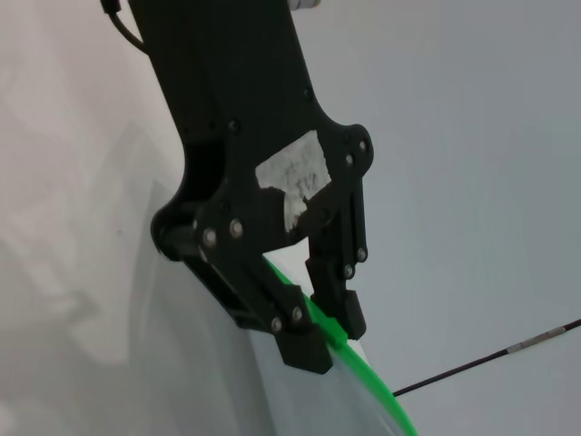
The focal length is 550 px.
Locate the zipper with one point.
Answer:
[377,385]

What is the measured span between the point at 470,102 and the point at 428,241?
117 millimetres

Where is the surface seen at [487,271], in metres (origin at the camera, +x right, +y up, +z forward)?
(0.148, -0.040, 0.428)

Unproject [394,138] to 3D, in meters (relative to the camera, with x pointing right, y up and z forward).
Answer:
(0.086, 0.071, 0.483)

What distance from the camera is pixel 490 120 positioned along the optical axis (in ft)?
1.41

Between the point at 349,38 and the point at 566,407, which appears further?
the point at 349,38

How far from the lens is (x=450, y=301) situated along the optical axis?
0.45m

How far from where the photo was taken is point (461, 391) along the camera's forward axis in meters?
0.44

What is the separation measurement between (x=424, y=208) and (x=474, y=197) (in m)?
0.04

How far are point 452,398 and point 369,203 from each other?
176mm

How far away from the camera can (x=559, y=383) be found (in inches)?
15.44

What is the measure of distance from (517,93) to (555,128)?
0.04 m

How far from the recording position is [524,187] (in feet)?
1.35

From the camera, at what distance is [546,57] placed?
0.40 meters

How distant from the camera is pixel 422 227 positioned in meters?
0.46

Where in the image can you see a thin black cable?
[490,359]

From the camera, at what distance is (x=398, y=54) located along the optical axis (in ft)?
1.58
